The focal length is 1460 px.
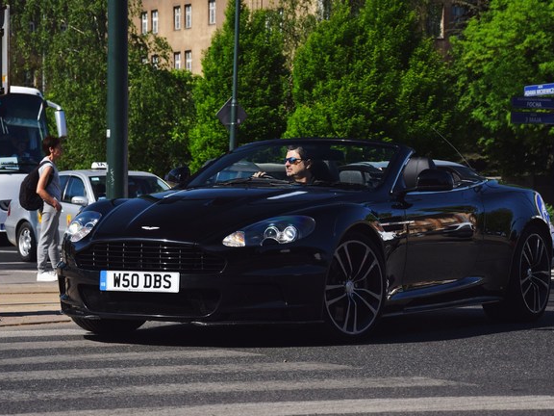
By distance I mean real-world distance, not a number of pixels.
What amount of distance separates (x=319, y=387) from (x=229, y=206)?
2.25m

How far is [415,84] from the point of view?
185 ft

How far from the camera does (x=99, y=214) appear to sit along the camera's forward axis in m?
9.74

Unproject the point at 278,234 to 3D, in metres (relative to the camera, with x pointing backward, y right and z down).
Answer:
(-9.05, 0.01, 0.16)

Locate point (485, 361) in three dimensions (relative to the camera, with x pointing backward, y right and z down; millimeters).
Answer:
(-8723, 1246, 918)

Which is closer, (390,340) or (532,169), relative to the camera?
(390,340)

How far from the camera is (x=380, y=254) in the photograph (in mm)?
9763

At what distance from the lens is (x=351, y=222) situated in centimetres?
947

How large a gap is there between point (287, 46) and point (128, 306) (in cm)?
6227

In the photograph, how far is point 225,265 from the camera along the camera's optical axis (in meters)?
8.95

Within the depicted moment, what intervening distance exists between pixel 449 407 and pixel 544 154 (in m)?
52.5

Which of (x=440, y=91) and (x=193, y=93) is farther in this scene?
(x=193, y=93)

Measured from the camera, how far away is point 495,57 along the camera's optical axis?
53.8 m

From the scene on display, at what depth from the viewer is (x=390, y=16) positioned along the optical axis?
191ft

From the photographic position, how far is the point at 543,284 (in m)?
11.7

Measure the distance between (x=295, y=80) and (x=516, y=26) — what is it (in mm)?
11556

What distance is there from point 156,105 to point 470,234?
50415 millimetres

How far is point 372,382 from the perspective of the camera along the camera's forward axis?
25.1 ft

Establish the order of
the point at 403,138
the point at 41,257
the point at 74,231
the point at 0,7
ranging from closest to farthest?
the point at 74,231
the point at 0,7
the point at 41,257
the point at 403,138

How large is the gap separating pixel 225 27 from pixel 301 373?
62480 mm

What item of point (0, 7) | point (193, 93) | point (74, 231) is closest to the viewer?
point (74, 231)

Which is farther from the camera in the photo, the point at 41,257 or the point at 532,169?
the point at 532,169

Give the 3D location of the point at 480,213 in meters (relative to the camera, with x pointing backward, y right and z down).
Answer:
(-10.90, 1.52, 0.04)
